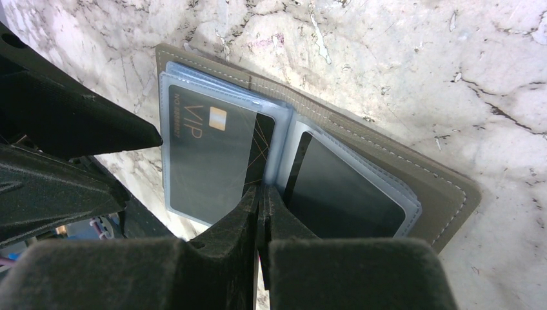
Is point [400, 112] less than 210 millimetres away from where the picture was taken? yes
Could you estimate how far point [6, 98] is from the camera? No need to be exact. 135 millimetres.
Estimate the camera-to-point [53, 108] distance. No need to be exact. I'd say 139 millimetres.
